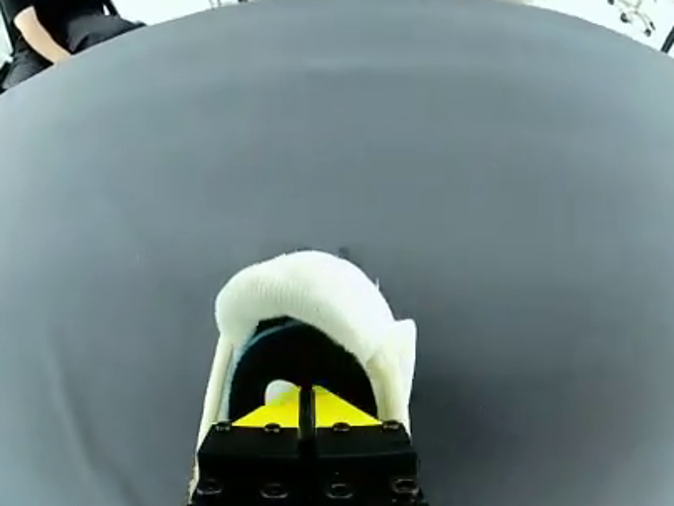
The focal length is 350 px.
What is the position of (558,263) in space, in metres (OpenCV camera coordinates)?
(0.146, 0.006, 0.199)

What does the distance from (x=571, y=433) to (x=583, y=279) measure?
100 mm

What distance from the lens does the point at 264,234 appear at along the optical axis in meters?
0.222

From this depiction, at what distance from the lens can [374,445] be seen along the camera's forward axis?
0.257ft

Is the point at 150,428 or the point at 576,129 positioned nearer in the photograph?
the point at 150,428

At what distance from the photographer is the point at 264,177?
0.236 meters

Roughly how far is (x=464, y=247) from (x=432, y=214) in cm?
2.9

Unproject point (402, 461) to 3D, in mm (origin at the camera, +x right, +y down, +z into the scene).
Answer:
(17, 50, 74)

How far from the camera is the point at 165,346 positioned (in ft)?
0.667

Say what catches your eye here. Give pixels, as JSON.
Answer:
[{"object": "padded collar", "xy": [309, 288]}]

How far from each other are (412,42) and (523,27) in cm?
13.5

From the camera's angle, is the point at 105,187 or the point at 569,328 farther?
the point at 105,187

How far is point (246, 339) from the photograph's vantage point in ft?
0.374

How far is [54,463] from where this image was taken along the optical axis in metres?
0.177

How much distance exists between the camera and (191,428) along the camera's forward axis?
0.185m

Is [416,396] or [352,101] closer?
[416,396]

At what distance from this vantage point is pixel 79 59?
1.102 ft

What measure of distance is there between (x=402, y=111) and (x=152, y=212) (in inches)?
7.93
